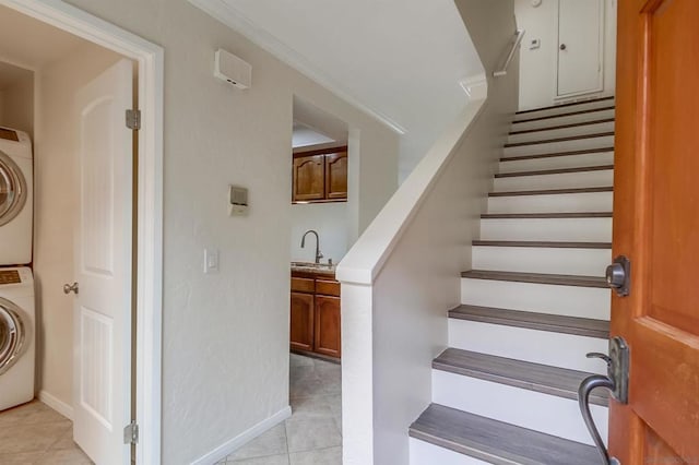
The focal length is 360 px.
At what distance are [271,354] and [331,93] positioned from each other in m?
1.96

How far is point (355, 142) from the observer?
322 centimetres

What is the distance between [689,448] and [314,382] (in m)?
2.88

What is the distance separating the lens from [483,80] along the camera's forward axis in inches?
97.3

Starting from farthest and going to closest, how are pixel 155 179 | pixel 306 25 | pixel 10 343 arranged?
pixel 10 343, pixel 306 25, pixel 155 179

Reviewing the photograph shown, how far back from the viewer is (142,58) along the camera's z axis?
1.63 m

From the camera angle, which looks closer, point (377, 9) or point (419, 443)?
point (419, 443)

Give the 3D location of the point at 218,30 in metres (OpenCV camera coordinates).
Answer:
(-0.70, -1.08, 1.92)

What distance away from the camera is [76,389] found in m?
2.05

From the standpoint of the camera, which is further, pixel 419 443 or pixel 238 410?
pixel 238 410

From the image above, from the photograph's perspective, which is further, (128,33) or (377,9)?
(377,9)

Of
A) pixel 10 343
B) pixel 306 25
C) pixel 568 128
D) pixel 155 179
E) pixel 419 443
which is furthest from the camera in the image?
pixel 568 128

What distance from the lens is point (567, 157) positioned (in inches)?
96.1

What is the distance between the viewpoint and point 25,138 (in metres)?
2.61

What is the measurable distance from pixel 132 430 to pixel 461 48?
2757mm

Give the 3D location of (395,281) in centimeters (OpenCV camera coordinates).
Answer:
(16, 17, 124)

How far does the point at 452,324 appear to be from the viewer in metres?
1.65

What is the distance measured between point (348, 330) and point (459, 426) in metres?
0.60

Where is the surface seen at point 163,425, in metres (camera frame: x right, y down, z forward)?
(-0.88, 0.91, 1.69)

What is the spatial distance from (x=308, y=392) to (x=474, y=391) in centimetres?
180

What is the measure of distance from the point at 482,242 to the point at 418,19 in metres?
1.28

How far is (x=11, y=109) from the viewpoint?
287cm

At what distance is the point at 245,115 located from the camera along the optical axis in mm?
2092
